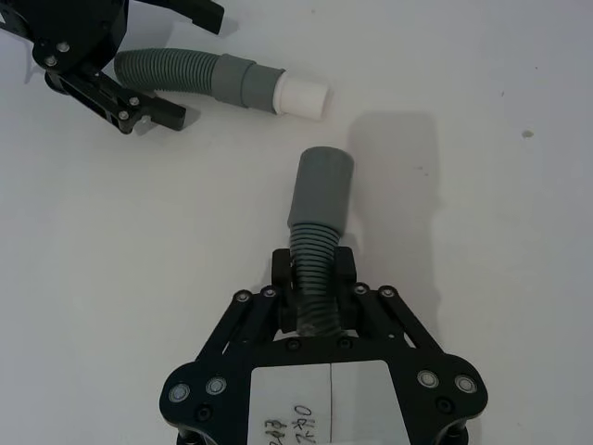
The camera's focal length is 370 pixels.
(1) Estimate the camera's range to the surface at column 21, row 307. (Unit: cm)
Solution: 18.3 cm, roughly.
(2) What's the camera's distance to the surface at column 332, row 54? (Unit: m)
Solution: I'd say 0.200 m.
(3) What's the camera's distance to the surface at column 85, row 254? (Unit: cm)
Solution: It's 18.6 cm away.
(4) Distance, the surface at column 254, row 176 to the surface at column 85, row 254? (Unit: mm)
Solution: Estimated: 96 mm.
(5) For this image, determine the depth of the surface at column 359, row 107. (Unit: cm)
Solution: Depth: 18.6 cm.
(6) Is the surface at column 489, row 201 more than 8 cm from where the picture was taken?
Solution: Yes.
